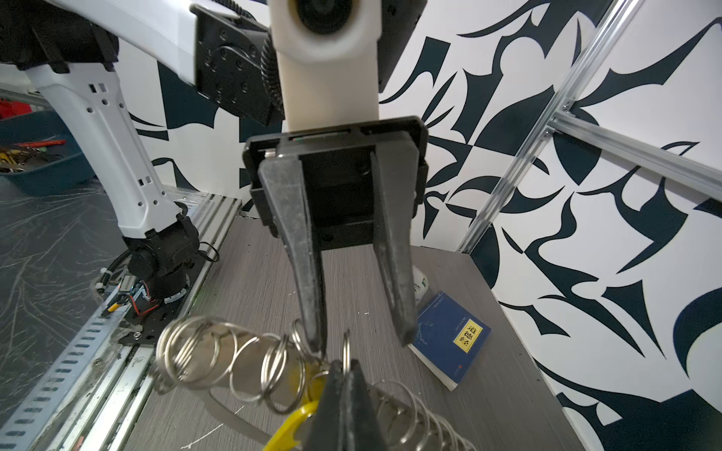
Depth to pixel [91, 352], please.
About 0.365 m.
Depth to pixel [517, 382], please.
About 0.502 m.
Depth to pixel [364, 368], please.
About 0.449 m.
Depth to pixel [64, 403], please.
About 0.317 m.
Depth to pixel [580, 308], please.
About 0.513 m.
